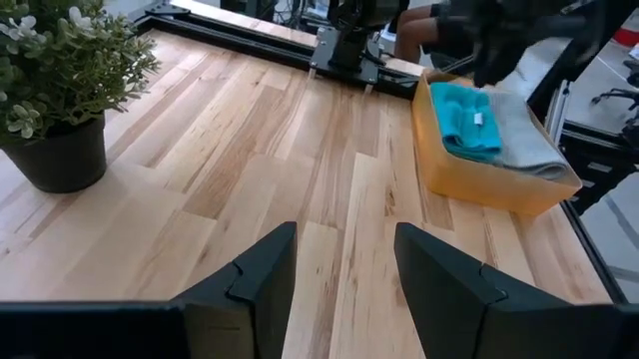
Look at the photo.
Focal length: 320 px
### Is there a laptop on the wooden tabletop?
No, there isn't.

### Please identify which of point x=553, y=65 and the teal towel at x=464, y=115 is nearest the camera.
teal towel at x=464, y=115

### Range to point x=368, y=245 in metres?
0.352

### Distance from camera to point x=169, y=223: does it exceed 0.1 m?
Yes

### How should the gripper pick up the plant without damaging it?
Grip it gently by the dark pot rather than by the leaves or flowers, and keep it upright.

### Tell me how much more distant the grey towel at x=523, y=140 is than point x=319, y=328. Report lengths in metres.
0.198

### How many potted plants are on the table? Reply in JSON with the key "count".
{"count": 1}

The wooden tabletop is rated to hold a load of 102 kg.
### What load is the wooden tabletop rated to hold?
The wooden tabletop is rated to hold 102 kg.

